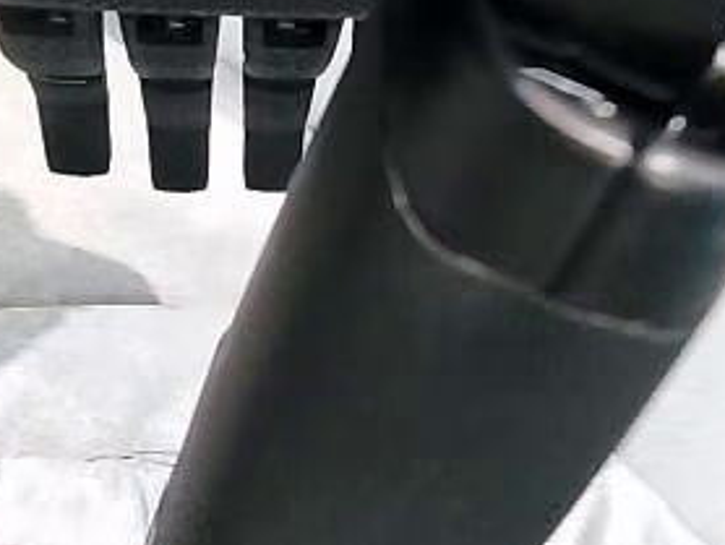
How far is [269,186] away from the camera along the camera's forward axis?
5.86 inches

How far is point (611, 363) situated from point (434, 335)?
14 millimetres

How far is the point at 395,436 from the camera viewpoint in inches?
2.79

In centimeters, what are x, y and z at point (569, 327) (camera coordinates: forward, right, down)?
(6.4, 1.6, 0.4)

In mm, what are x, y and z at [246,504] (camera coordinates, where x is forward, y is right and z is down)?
(79, -12, 24)

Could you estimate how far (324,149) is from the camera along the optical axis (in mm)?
66

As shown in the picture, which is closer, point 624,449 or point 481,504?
point 481,504

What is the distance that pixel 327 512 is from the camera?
77 mm

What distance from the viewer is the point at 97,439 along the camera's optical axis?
8.74 inches

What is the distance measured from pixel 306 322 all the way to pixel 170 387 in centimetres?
18.2

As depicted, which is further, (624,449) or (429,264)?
(624,449)

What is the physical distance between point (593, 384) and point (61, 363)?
0.614 feet

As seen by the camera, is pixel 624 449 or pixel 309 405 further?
pixel 624 449

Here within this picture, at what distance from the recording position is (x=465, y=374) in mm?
67

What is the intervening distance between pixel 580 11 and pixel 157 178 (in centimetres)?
11.0

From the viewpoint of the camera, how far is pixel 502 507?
0.246 ft

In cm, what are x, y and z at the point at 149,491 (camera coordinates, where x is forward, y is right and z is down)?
(22.1, -6.1, 6.3)

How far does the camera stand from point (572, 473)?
0.07 m

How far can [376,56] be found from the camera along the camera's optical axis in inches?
2.40
